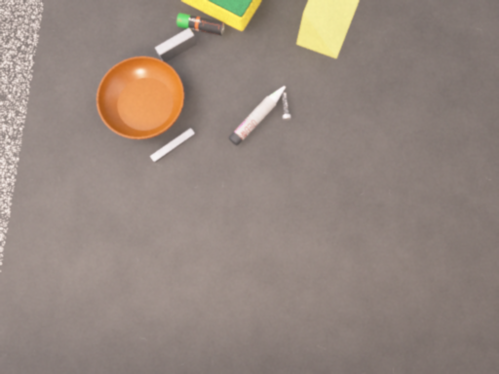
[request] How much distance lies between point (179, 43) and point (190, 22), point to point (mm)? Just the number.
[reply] 39
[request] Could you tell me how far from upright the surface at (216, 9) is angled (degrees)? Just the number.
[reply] 2
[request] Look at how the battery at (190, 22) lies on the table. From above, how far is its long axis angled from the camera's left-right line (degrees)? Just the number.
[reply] 13
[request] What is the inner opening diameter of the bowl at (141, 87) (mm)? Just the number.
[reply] 111
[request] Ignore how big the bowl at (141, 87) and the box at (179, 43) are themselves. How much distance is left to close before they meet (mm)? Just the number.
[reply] 11
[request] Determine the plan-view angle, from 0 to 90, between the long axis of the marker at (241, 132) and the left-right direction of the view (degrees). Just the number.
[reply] 48
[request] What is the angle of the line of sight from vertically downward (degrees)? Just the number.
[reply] 10
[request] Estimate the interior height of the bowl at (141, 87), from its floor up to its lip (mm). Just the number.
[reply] 23
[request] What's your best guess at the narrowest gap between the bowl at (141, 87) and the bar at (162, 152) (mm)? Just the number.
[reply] 17
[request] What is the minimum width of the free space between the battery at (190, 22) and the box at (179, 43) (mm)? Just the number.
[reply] 8
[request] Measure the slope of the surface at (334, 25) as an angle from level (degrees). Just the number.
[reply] 49
